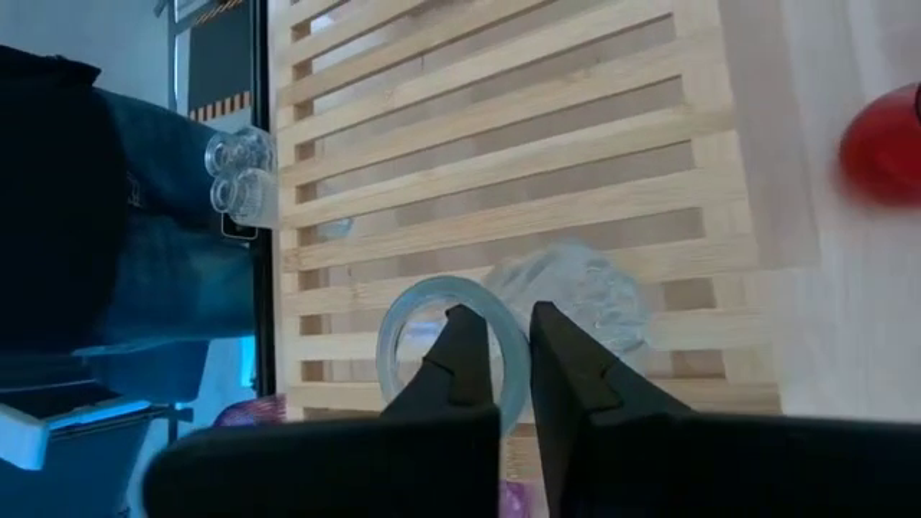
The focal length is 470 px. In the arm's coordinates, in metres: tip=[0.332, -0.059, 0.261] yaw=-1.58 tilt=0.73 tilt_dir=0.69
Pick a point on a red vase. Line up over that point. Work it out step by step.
Red vase: at (881, 143)
Where the gripper would land: (605, 337)
Offset right in the image ≈ 0.128 m
Offset up in the image ≈ 0.105 m
Image right, in the arm's axes = (cos(yaw), sin(yaw)) = (cos(-1.58), sin(-1.58)) = (-0.009, -1.000)
Image up, in the arm's axes = (-sin(yaw), cos(yaw)) = (1.000, -0.009)
Move = offset right × image right + offset up × image up = 0.128 × (-0.009, -1.000) + 0.105 × (1.000, -0.009) = (0.104, -0.129) m
Goal = tip + move = (0.332, -0.059) + (0.104, -0.129) = (0.436, -0.188) m
Distance to move = √(0.104² + (-0.129)²) = 0.166 m
Lined up before moving (within 0.02 m)? 0.166 ≥ 0.02, so no
